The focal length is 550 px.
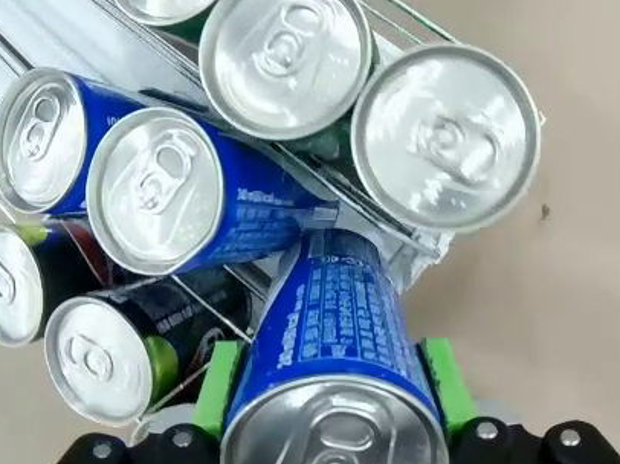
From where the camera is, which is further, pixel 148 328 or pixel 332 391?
pixel 148 328

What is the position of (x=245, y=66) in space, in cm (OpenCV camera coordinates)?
(-1.9, -4.9, 15.6)

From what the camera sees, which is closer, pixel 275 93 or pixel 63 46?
pixel 275 93

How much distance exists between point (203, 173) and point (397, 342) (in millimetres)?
75

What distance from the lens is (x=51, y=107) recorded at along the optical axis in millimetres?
173

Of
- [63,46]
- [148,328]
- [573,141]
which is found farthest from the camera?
[63,46]

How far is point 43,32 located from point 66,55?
0.097 ft

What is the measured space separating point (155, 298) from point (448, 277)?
15.4 cm

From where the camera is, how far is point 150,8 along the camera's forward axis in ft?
0.542

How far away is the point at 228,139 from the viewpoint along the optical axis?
171 mm

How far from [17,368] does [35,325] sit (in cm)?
20.7

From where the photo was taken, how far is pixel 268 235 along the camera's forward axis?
20.0cm

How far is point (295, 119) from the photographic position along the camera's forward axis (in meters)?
0.155

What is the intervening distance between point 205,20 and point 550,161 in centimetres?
19.3

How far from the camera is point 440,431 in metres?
0.107

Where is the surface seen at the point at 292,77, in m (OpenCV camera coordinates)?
(-0.005, -0.044, 0.153)

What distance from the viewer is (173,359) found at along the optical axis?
20.8cm

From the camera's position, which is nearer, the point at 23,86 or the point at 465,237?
the point at 23,86

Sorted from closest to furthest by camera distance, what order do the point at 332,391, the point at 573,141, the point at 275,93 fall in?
the point at 332,391 → the point at 275,93 → the point at 573,141

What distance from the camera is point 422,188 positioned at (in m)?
0.148

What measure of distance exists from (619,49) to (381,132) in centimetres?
19.2

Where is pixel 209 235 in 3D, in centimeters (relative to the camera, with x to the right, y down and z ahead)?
(-3.0, 0.1, 16.2)

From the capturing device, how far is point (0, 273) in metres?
0.210
